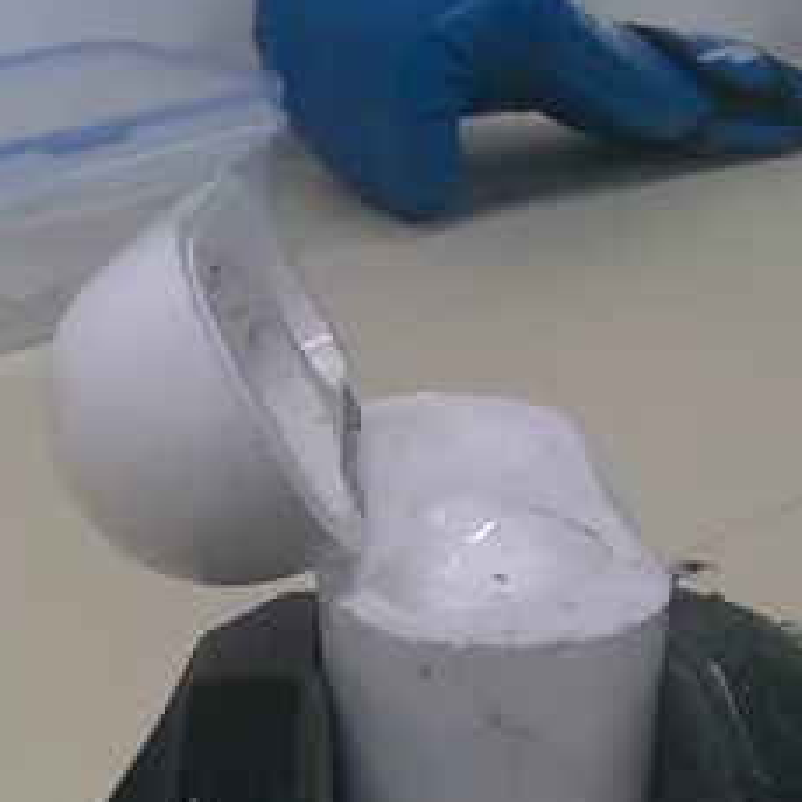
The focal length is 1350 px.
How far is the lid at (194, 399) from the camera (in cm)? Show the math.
Actual size ≈ 2.1 cm
Opposite edges: (121, 252), (283, 575)
Apparent size = √((283 − 121)² + (575 − 252)²) = 361 px
Depth = focal length × actual size ÷ apparent size = 1350 × 2.1 ÷ 361 = 7.9 cm
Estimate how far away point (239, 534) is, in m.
0.080
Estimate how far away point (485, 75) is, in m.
0.588
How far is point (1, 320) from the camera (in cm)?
49.8
